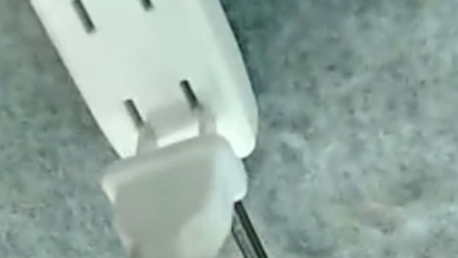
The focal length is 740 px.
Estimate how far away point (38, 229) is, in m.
0.181
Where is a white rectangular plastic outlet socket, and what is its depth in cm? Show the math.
Pixel: (127, 4)
Edge pixels: (77, 85), (228, 23)
Size in the image = √((228 − 77)² + (85 − 23)²) = 163 px
True size ≈ 3.2 cm
Distance from the camera = focal length × true size / size in the image = 740 × 3.2 / 163 = 14.5 cm
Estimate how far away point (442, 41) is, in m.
0.154
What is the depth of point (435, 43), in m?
0.154
